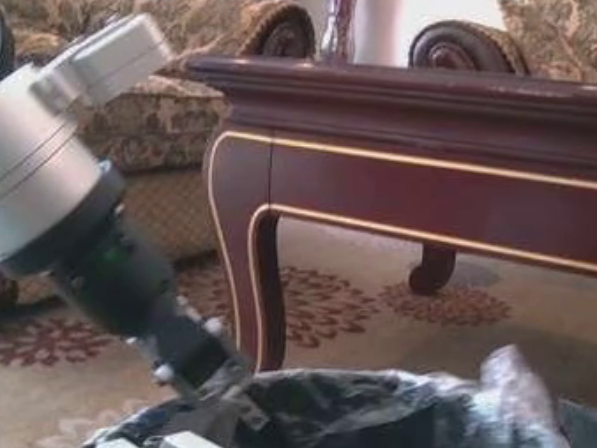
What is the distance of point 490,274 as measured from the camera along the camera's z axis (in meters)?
1.830

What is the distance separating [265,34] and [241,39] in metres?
0.074

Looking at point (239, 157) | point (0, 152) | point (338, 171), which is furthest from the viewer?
point (239, 157)

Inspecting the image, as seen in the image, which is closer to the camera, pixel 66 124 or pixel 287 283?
pixel 66 124

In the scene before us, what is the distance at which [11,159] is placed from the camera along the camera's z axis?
286 mm

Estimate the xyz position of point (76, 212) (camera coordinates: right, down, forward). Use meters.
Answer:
(-0.093, -0.005, 0.303)

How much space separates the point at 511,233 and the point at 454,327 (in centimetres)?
67.7

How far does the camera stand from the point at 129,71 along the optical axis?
12.50 inches

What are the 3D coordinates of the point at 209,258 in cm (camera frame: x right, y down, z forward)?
(-22.6, 9.0, 181.4)

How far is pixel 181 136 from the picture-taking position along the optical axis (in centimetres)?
147.5

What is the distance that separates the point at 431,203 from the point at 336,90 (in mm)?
183

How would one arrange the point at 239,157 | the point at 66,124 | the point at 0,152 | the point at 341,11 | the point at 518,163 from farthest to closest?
the point at 341,11, the point at 239,157, the point at 518,163, the point at 66,124, the point at 0,152

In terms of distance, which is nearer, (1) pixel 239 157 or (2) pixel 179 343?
(2) pixel 179 343

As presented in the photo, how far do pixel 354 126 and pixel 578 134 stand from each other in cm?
27.7

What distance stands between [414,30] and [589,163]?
2.431m

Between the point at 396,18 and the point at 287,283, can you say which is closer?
the point at 287,283

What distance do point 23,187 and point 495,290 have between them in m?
1.533

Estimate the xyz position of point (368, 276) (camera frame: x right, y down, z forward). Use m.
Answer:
(0.179, 0.133, 1.752)

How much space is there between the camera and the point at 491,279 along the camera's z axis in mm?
1792

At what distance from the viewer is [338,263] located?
1.847 m

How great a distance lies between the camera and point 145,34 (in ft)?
1.044

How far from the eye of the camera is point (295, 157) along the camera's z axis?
0.939 meters

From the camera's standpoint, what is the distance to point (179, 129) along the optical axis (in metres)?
1.464
